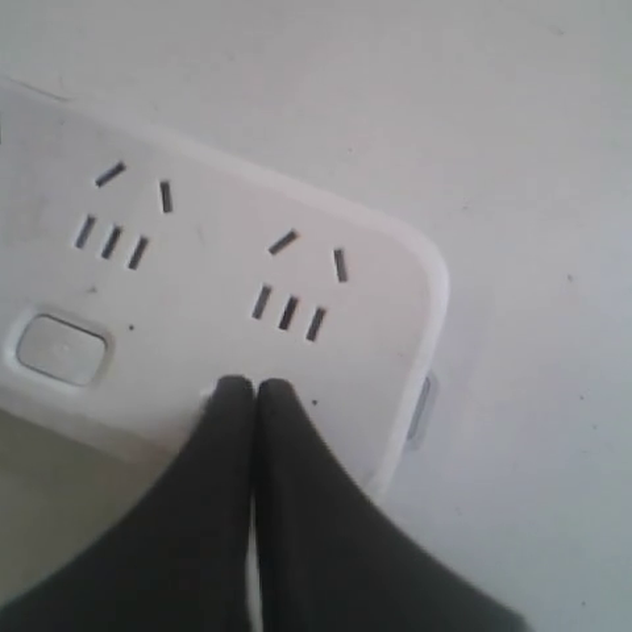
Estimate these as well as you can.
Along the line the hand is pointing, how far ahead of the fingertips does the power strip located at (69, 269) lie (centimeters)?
1.3 cm
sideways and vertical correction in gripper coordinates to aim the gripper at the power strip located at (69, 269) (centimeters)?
3.5 cm to the left; 3.3 cm up
